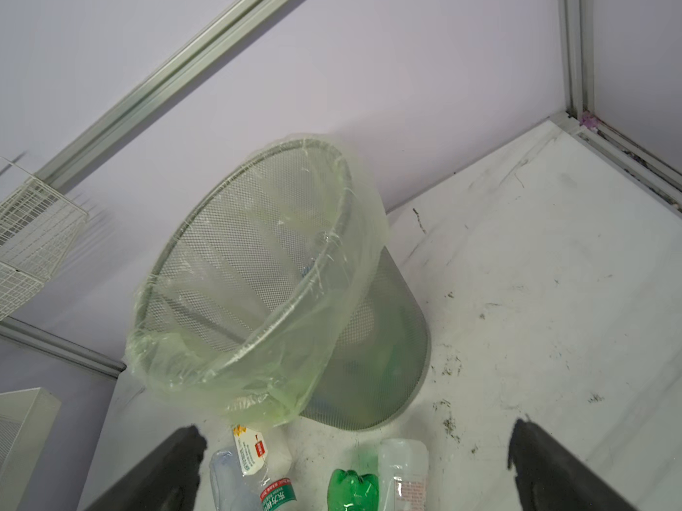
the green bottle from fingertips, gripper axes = 0.1 inches to the left, 11.7 inches down, 6.2 inches forward
